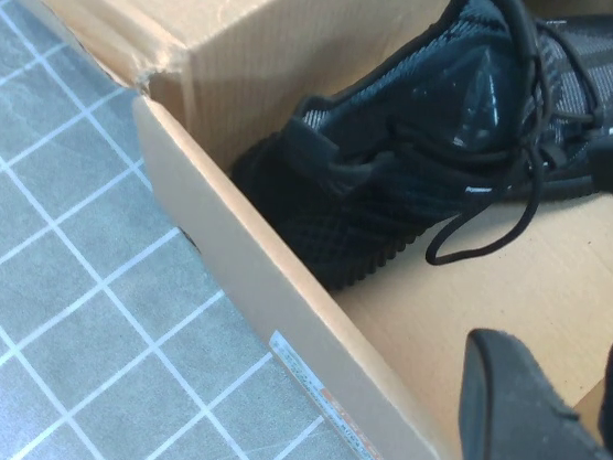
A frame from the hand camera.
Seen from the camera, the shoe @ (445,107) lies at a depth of 12 inches.
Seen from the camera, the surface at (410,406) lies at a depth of 8 inches.
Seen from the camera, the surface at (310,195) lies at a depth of 12 inches.
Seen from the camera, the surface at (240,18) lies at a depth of 9 inches.
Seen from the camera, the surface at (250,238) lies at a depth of 9 inches.
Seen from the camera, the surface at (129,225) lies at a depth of 13 inches.
